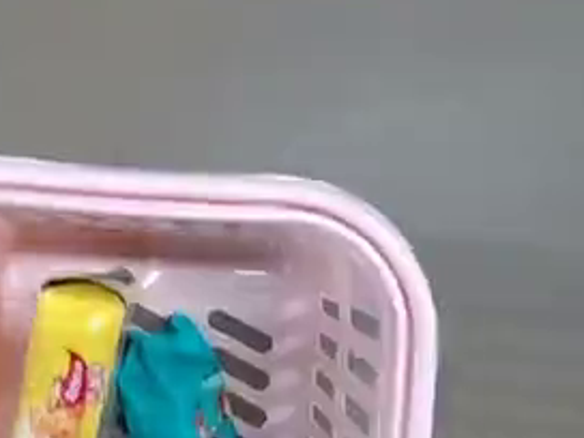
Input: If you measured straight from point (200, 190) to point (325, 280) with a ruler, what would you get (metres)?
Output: 0.124
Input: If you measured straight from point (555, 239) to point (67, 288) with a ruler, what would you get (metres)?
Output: 0.241
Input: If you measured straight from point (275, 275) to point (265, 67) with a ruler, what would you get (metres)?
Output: 0.102
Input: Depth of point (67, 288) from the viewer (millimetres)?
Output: 313
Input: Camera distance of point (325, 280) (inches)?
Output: 14.4
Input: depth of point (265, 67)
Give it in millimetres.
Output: 412
